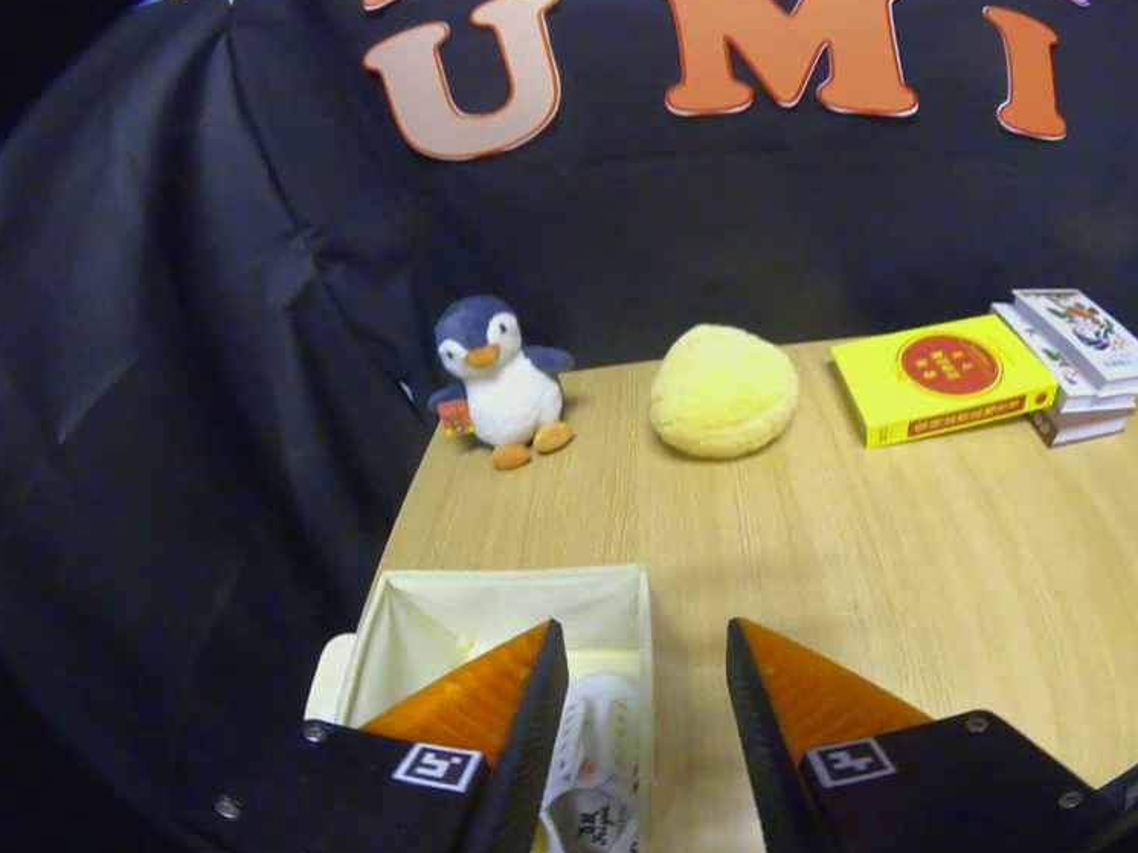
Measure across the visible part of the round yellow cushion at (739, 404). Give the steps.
Real span: about 15.2 cm
Edges: (659, 368), (787, 426)
Span in pixels = sqrt((787 - 659)^2 + (426 - 368)^2) = 141 px
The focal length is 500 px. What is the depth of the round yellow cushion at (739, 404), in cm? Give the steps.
Depth = focal length * real span / span in pixels = 500 * 15.2 / 141 = 53.9 cm
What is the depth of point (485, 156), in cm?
60.4
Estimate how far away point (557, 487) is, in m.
0.56
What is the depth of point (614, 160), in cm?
60.0
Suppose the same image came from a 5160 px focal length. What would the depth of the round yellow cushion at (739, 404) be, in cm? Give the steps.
Depth = focal length * real span / span in pixels = 5160 * 15.2 / 141 = 556.3 cm
